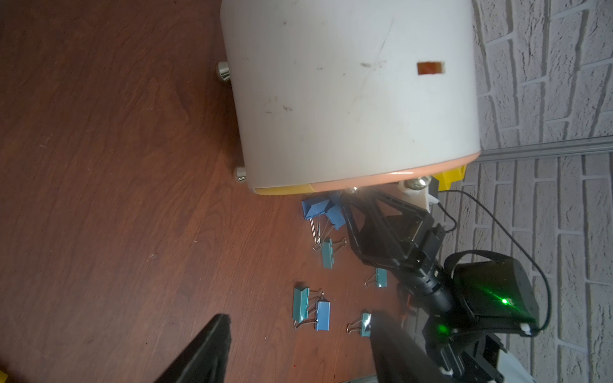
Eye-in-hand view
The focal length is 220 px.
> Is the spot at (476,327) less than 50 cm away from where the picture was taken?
yes
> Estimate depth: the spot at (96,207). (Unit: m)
Approximately 0.204 m.
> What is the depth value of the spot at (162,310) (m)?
It's 0.242 m away.
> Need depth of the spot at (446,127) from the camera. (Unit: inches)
It's roughly 5.9 in from the lens.
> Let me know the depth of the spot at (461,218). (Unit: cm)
77.0 cm, roughly.
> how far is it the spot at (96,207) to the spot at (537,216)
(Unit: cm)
Approximately 99.0 cm.
